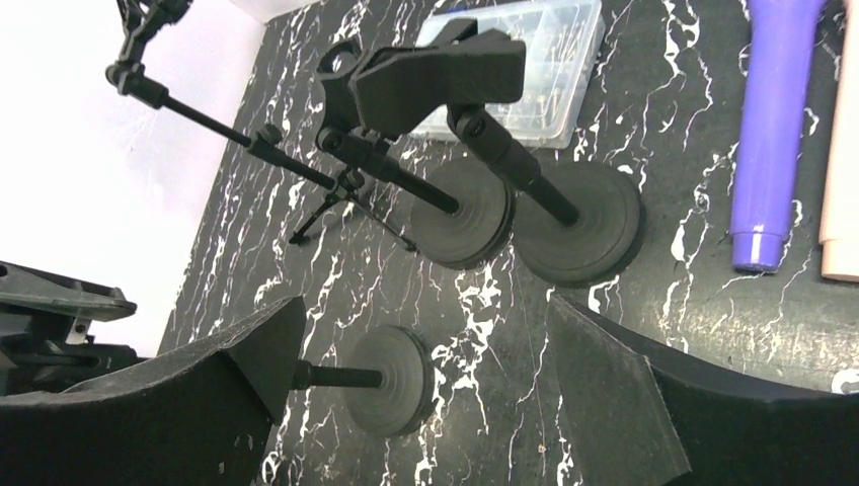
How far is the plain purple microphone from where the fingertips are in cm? Something like 31.1 centimetres.
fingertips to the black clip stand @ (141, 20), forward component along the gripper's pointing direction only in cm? It's 26.5 centimetres.
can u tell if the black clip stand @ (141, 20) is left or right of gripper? Left, that's it.
